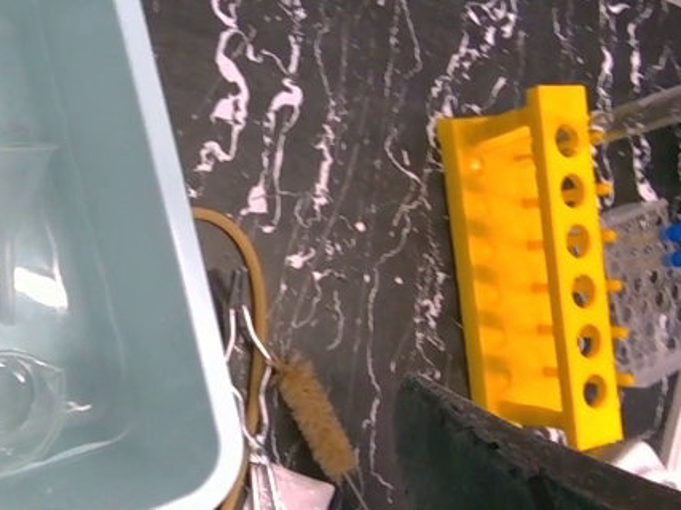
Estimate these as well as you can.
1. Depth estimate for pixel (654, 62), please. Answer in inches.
26.3 inches
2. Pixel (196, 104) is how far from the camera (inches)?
17.2 inches
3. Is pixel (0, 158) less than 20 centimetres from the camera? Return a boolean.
false
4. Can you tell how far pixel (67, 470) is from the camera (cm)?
32.9 centimetres
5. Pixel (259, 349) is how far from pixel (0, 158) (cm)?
19.7 centimetres
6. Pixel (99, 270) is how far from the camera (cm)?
36.1 centimetres
